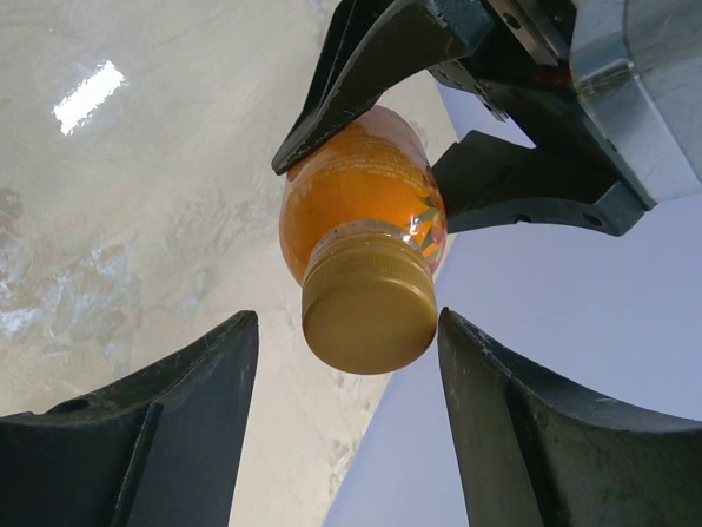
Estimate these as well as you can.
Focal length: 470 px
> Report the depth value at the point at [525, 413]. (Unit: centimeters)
7.8cm
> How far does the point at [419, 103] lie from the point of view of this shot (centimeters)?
67.5cm
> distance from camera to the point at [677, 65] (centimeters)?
7.2cm
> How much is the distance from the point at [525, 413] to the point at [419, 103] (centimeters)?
65.5cm
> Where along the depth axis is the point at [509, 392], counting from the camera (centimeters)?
8.6cm
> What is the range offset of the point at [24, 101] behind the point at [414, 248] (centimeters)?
16.4cm
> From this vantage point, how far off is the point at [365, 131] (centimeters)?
17.5cm
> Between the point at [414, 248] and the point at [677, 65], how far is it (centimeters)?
8.3cm
